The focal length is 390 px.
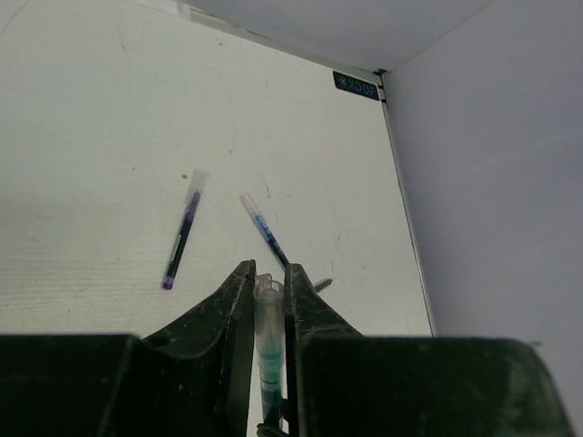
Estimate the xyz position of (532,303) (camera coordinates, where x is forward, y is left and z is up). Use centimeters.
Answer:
(55.8, -35.1, -12.5)

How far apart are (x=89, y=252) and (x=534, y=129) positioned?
0.601 meters

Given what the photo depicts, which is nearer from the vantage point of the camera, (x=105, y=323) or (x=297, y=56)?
(x=105, y=323)

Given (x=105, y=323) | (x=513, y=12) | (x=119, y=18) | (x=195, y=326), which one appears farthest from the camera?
(x=513, y=12)

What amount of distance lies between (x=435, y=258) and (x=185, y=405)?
68.3 centimetres

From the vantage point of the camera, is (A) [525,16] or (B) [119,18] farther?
(A) [525,16]

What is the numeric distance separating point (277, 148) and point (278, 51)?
0.165m

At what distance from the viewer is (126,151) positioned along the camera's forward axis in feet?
1.327

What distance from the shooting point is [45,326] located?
322 millimetres

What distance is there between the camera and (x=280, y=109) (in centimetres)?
55.2

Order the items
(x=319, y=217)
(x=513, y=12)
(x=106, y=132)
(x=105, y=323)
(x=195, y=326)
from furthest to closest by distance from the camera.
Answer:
1. (x=513, y=12)
2. (x=319, y=217)
3. (x=106, y=132)
4. (x=105, y=323)
5. (x=195, y=326)

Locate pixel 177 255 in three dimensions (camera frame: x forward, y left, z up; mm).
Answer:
(400, 119, -39)

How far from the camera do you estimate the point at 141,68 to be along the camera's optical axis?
1.449 ft

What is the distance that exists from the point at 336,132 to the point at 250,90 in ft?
0.509

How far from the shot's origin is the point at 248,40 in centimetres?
55.4

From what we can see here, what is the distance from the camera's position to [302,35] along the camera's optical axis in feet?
2.050

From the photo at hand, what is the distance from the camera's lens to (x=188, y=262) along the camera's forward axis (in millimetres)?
412

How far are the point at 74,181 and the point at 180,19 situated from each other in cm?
26.1

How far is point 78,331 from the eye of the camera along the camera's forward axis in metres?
0.335

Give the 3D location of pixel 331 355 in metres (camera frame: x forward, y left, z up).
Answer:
(0.033, -0.003, -0.012)

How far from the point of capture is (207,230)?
17.14 inches

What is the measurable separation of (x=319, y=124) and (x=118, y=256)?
0.355 metres

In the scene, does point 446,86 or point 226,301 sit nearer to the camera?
point 226,301
